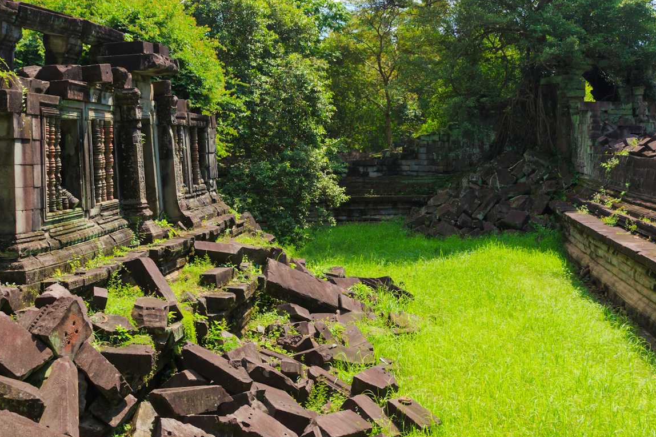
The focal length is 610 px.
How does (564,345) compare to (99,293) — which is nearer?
(99,293)

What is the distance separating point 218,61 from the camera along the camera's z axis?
512 inches

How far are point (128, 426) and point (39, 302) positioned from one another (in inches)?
52.9

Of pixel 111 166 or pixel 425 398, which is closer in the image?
pixel 425 398

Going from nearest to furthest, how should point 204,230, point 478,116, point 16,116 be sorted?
point 16,116 → point 204,230 → point 478,116

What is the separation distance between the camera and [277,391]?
16.2 ft

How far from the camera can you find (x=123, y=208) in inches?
312

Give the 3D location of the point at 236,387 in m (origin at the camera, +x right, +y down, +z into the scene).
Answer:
(-0.71, 1.30, 4.88)

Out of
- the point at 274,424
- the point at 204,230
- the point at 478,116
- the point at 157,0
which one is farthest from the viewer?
the point at 478,116

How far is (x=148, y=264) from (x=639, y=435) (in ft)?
14.5

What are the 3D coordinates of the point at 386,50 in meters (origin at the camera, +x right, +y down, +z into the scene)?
(2.26, -6.56, 23.39)

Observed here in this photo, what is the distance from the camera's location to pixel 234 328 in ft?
20.7

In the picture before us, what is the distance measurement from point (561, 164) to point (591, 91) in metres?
2.28

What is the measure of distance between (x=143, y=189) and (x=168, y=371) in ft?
12.1

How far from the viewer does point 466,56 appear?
58.2 ft

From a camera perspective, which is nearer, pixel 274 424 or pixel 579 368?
pixel 274 424

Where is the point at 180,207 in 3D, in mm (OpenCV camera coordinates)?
(-2167, -185, 9026)

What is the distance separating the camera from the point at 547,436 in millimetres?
4549

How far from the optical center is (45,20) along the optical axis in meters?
7.51

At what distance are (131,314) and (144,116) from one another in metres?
3.79

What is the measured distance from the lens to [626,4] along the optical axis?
14.9 m

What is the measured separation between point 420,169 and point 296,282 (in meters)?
13.3

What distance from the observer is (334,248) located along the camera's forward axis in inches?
518
